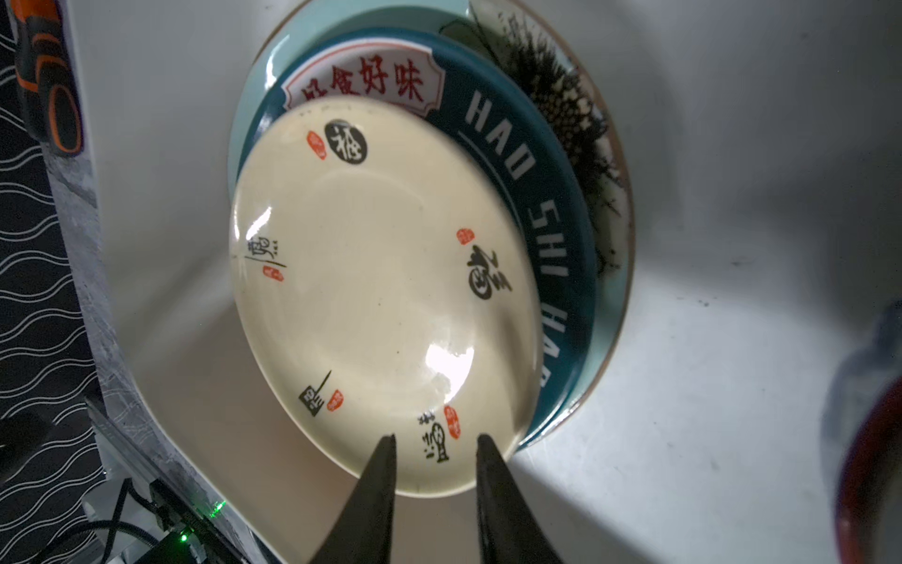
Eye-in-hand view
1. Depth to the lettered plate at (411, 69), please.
about 10.7 centimetres
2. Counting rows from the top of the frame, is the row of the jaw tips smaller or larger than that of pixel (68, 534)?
smaller
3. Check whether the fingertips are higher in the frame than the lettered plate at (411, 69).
no
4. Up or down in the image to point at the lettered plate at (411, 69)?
up
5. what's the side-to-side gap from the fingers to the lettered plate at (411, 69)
0.6 centimetres to the left
